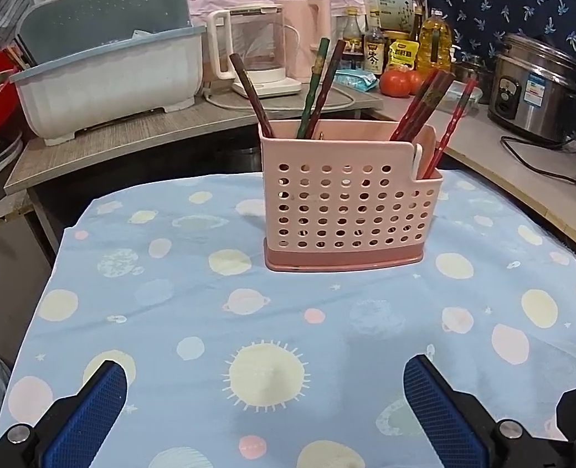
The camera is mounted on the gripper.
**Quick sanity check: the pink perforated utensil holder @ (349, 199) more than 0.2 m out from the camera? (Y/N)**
Y

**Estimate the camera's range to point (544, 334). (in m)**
0.281 m

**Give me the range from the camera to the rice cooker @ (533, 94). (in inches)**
24.3 in

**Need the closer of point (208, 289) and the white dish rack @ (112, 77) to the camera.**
Point (208, 289)

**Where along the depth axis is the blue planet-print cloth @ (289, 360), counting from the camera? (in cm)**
27.2 cm

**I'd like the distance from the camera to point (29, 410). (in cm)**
20.1 cm

